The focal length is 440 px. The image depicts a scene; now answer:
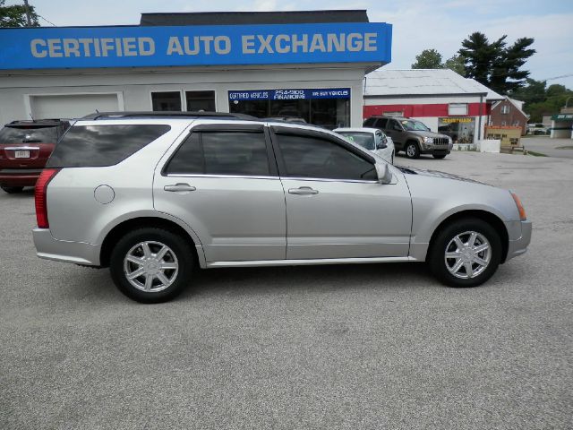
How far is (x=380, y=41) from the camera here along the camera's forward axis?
593 inches

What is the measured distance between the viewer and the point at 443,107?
3114 centimetres

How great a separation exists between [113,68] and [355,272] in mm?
13547

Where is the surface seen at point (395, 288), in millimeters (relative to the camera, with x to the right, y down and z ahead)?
(1144, 777, 4586)

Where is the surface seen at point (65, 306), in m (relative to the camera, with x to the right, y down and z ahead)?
(-2.15, 0.89, 4.25)

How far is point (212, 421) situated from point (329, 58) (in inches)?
564

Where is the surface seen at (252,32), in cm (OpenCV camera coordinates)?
(-116, -627, 1500)

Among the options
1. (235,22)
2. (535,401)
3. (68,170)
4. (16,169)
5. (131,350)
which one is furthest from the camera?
(235,22)

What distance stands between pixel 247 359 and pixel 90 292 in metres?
2.28

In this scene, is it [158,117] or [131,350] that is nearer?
[131,350]

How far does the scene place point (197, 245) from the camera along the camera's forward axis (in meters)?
4.23

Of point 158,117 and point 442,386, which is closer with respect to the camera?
point 442,386

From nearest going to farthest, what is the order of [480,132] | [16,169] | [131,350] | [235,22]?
1. [131,350]
2. [16,169]
3. [235,22]
4. [480,132]

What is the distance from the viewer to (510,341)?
11.1ft

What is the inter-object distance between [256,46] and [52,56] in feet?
23.0

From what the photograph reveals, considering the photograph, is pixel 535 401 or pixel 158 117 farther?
pixel 158 117

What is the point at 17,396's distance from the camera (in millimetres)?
2809

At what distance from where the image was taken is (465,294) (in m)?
4.42

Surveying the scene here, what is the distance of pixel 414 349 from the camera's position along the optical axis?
332 cm

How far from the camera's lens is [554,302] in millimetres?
4145

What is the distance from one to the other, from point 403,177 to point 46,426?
363 centimetres

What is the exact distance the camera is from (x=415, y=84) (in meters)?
32.6

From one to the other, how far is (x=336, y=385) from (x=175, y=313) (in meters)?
1.82
